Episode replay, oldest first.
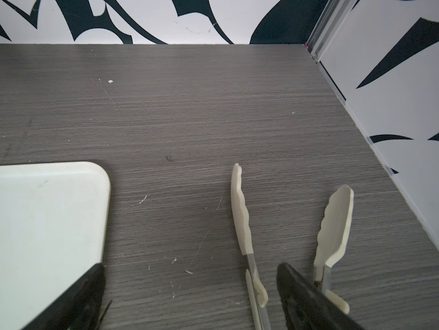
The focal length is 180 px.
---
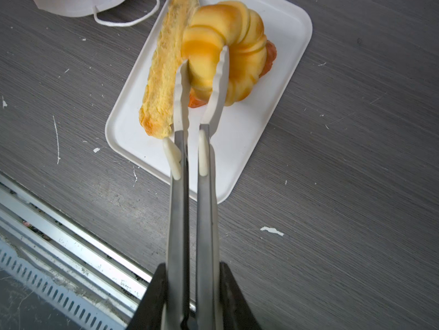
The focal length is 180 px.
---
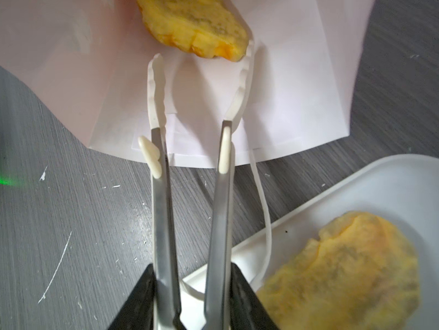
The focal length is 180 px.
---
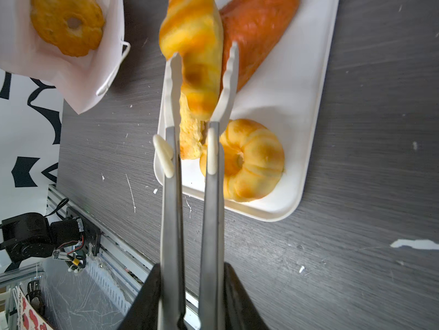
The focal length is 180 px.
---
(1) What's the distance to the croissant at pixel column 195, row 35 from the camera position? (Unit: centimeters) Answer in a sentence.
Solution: The depth is 17.8 centimeters.
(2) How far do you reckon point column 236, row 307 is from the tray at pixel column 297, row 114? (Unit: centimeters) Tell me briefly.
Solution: Somewhere around 18.8 centimeters.
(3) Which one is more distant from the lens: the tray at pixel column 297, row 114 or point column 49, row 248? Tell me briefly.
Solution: Looks like point column 49, row 248.
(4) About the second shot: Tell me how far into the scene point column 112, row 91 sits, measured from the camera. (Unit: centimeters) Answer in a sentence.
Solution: Its depth is about 28.6 centimeters.
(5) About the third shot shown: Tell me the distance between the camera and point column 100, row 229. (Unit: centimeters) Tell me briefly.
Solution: Maybe 18.8 centimeters.
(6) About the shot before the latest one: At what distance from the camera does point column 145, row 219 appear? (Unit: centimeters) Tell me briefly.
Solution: Approximately 18.2 centimeters.
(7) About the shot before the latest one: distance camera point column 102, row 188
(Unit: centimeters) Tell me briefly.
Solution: Estimated at 20.1 centimeters.
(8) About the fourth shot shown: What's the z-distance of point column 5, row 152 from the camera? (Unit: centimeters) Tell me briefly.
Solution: About 49.1 centimeters from the camera.
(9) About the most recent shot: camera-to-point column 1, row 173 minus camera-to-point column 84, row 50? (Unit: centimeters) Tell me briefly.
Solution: Around 9.0 centimeters deeper.
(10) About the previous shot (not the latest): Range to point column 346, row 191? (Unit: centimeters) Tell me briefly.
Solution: About 15.2 centimeters from the camera.
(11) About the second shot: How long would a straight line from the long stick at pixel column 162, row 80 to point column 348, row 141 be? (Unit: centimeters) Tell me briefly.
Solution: ~28.6 centimeters
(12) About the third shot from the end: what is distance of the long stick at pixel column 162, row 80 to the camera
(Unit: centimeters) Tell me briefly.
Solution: Somewhere near 25.6 centimeters.
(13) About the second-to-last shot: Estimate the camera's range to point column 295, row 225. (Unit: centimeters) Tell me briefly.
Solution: Somewhere near 15.4 centimeters.
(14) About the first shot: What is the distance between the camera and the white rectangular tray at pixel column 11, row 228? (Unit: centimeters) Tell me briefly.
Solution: Roughly 16.2 centimeters.
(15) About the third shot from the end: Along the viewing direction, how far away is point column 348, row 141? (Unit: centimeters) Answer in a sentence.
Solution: I'd estimate 30.4 centimeters.
